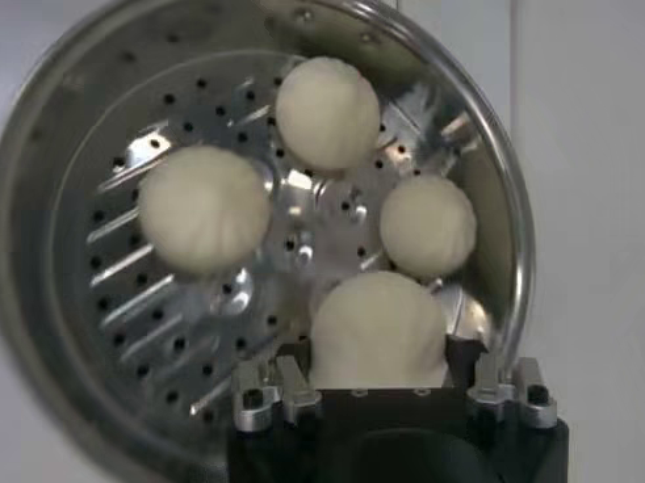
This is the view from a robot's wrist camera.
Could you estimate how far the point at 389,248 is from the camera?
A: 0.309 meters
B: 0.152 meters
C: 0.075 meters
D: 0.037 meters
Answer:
A
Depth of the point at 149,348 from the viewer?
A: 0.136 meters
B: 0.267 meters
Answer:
B
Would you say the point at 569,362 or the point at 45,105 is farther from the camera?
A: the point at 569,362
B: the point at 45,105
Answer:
A
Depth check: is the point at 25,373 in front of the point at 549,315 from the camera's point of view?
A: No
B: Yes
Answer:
B
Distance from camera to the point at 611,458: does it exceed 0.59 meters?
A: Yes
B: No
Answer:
B
